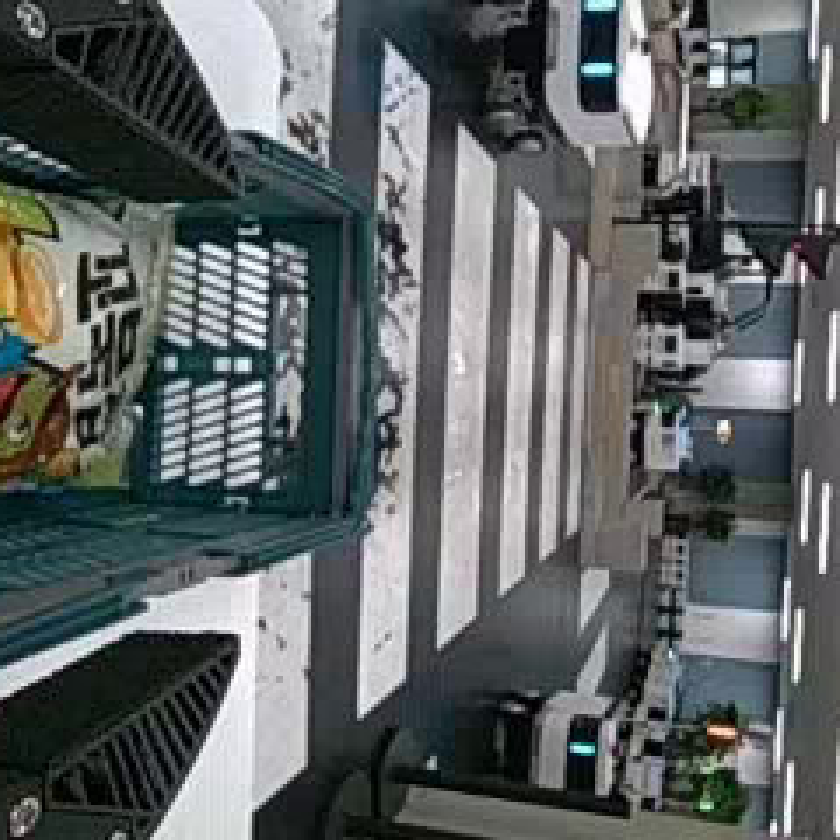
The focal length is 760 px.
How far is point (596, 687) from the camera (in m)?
7.956
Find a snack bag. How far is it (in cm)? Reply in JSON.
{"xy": [26, 271], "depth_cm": 33.9}
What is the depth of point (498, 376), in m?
3.917
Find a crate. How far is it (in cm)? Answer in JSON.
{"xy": [33, 596], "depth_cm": 25.5}
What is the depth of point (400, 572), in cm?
280.3
